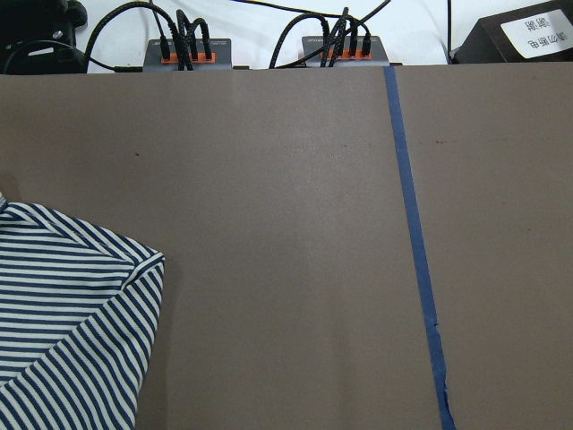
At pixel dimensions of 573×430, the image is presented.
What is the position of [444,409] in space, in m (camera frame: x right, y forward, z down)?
(0.106, 0.280, 0.133)

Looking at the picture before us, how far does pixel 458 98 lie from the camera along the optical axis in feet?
1.20

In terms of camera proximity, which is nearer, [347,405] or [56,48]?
[347,405]

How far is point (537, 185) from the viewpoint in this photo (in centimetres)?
34.1

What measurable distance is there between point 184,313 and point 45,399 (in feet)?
0.33

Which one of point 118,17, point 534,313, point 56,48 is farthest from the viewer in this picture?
point 118,17

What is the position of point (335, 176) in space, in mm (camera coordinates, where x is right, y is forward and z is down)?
(38, 333, -30)

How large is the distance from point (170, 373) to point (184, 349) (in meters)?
0.02

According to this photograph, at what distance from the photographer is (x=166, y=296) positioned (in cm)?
29.4

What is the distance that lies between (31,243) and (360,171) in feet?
0.83

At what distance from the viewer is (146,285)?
28.9 centimetres

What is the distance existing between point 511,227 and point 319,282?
0.16m

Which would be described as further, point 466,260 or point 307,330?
point 466,260

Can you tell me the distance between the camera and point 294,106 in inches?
13.84

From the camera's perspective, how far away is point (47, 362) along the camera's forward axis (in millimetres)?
273

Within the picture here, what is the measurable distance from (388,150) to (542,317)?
0.559 feet

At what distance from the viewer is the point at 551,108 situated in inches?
14.48

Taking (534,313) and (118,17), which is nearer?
(534,313)

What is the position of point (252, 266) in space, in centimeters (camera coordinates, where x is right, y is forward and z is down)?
(-2.6, 30.4, 3.9)

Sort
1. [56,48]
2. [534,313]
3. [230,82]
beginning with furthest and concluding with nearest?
[56,48] → [230,82] → [534,313]

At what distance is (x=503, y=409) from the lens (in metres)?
0.28

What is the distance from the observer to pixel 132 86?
13.68 inches

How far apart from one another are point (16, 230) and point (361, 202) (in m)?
0.26
